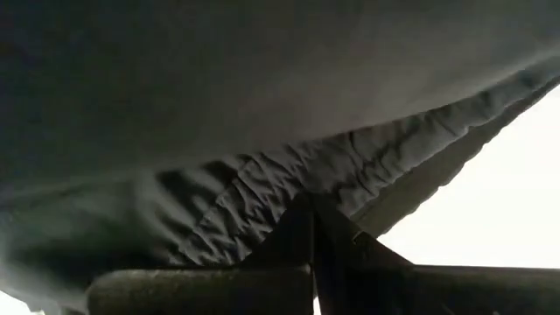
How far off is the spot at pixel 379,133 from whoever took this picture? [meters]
The camera is 0.118 m from the spot at pixel 379,133.

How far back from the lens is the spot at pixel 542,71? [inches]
The depth is 4.4 in.

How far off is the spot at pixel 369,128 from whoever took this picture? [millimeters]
119 mm from the camera.

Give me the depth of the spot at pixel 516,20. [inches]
The spot at pixel 516,20 sits about 4.2 in away.

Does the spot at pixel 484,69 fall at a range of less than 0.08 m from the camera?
No.

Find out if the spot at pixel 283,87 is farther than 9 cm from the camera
Yes.

